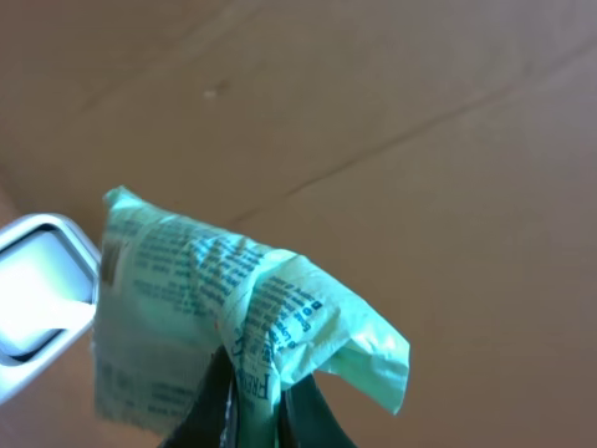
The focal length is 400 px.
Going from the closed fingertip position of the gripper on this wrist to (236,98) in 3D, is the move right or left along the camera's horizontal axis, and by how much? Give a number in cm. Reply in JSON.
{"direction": "left", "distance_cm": 3.7}

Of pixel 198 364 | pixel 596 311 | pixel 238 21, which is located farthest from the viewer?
pixel 596 311

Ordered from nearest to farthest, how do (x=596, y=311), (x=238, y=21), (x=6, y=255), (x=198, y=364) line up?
1. (x=198, y=364)
2. (x=6, y=255)
3. (x=238, y=21)
4. (x=596, y=311)

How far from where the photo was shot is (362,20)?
0.27 m

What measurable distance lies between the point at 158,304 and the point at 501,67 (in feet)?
0.87

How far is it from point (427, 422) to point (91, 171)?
1.249 feet

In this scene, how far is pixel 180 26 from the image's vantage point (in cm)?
28.8

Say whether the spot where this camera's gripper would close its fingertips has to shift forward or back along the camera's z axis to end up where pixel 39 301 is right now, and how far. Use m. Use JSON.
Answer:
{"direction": "forward", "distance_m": 0.162}

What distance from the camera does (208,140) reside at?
1.040ft

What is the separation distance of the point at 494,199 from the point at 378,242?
8.6 centimetres

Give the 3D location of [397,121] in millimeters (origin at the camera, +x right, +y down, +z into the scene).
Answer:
(69, -72, 292)

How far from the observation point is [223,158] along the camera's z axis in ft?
1.05

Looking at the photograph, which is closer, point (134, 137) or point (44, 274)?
point (44, 274)

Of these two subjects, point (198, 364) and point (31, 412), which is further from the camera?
point (31, 412)

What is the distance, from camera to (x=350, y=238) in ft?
1.08

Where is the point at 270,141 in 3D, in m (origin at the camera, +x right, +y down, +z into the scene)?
(-0.022, -0.064, 0.310)

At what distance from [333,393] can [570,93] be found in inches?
11.92

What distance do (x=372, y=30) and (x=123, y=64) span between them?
0.19 m

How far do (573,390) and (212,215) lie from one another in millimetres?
327

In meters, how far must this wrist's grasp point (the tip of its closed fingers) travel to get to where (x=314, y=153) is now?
0.23

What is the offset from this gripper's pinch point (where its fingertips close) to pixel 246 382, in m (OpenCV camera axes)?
(0.000, -0.004, -0.018)

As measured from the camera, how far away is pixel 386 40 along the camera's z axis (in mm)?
274

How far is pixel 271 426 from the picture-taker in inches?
2.89

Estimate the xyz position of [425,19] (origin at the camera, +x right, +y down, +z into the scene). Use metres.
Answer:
(0.081, -0.131, 0.266)

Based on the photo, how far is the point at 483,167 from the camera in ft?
0.97

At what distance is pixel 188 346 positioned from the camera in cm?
9.7

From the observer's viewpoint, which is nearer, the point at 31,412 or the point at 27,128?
the point at 31,412
